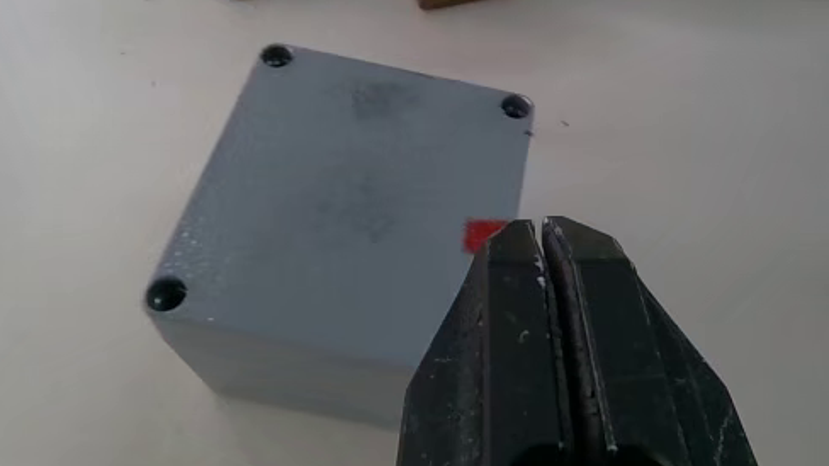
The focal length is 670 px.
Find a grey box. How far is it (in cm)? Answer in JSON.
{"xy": [310, 274], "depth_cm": 12.7}
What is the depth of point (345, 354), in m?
0.121
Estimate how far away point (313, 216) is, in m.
0.134
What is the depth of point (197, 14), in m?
0.231
